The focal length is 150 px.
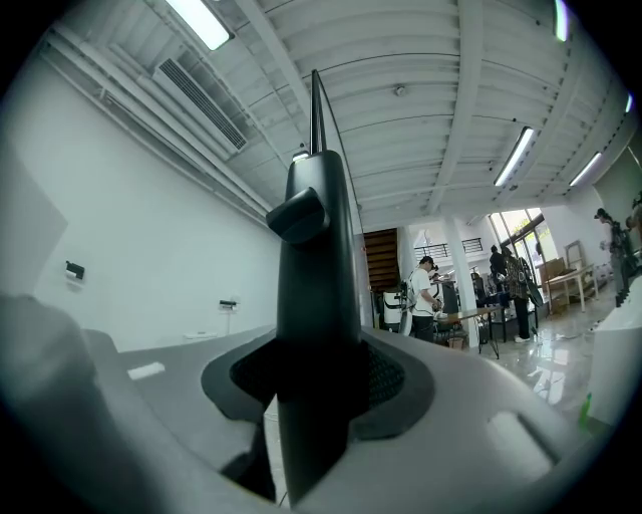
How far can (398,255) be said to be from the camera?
141.89 inches

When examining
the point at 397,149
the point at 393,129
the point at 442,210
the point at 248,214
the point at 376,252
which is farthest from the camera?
the point at 376,252

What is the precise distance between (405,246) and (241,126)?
346.7 centimetres

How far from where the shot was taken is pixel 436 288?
96.59 inches

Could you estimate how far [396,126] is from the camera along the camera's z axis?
1.249 metres

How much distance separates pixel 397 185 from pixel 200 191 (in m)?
2.805

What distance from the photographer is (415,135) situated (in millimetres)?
1299

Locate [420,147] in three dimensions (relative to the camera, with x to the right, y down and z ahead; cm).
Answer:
(125.6, -132.9, 143.8)

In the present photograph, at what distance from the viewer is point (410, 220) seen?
2.652 m

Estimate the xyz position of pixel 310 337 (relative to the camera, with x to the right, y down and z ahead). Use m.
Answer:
(-0.005, 0.046, 0.078)

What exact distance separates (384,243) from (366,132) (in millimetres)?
2680

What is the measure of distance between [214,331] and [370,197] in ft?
9.121

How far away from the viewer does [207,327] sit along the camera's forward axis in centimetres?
136.3

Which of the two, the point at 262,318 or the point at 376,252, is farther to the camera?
the point at 376,252

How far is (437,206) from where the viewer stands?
2.474m

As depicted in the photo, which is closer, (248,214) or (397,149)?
(397,149)

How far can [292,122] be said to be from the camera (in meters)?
1.252

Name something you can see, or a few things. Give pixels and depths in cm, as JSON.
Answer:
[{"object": "black frame bar", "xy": [314, 271], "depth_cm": 8.6}]
